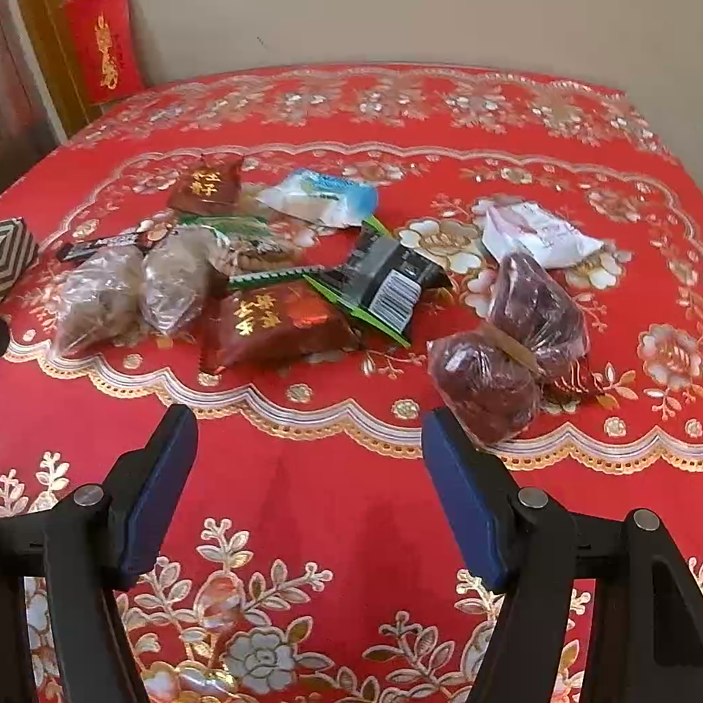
With the gripper at the image centre, which of its sides is less likely to bump the white packet seen at x=523, y=225, left or right? Return JSON. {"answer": "left"}
If x increases rightward in the image, is the image x of the white packet seen at x=523, y=225 minus the image x of the red-brown packet seen at x=277, y=324 negative or positive? Return JSON. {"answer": "positive"}
